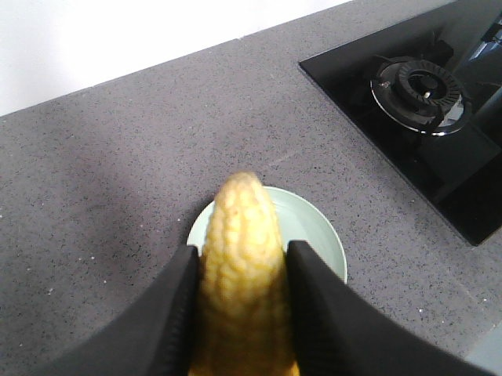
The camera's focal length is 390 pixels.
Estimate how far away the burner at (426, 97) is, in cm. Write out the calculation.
True size ≈ 17.6 cm
Edge pixels: (370, 85), (470, 107)
Size in pixels = √((470 - 370)² + (107 - 85)²) = 102 px
Depth = focal length · true size / size in pixels = 390 · 17.6 / 102 = 67.3 cm
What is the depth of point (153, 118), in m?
0.585
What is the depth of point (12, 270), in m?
0.438
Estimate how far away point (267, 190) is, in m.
0.512
